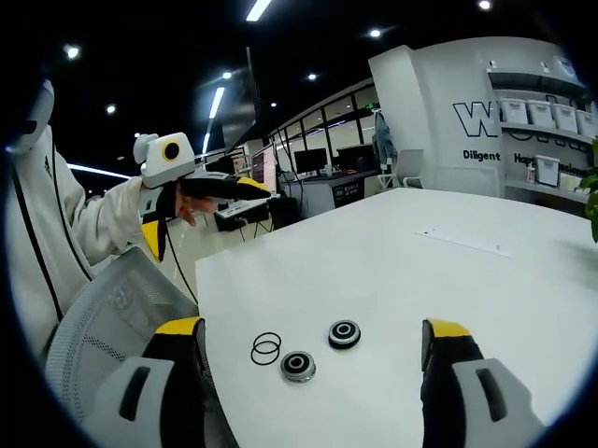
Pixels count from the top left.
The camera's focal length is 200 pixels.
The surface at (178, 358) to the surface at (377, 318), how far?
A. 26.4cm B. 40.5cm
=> A
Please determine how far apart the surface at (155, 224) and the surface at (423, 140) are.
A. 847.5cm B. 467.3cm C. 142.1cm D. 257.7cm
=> D
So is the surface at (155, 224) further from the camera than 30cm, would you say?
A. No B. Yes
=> A
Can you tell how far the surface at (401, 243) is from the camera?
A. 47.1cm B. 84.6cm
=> A
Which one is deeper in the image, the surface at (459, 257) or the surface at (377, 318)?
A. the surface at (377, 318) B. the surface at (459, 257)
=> B
